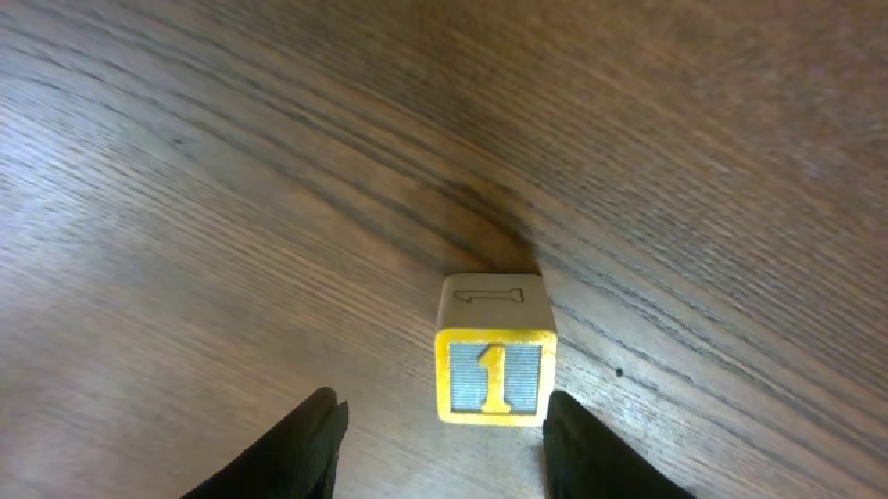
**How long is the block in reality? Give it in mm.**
42 millimetres

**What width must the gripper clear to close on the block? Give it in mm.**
30 millimetres

